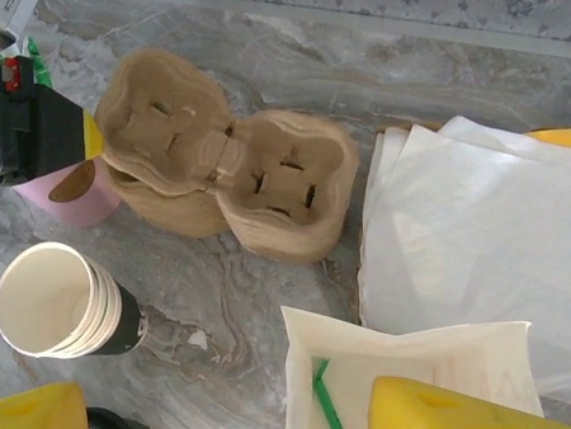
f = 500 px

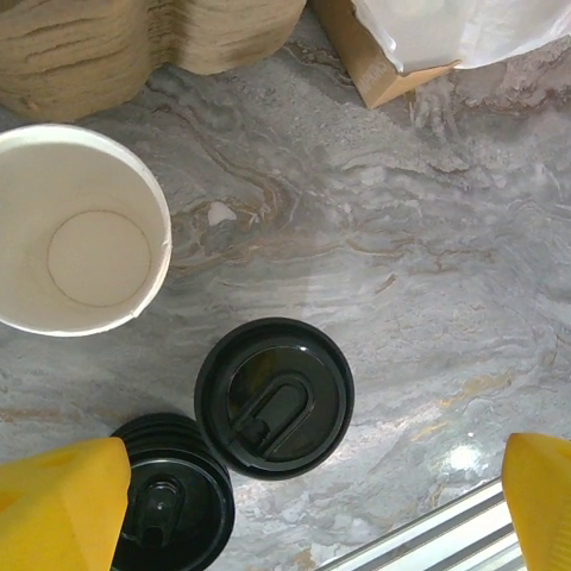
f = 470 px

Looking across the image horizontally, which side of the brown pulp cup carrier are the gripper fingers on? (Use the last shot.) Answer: right
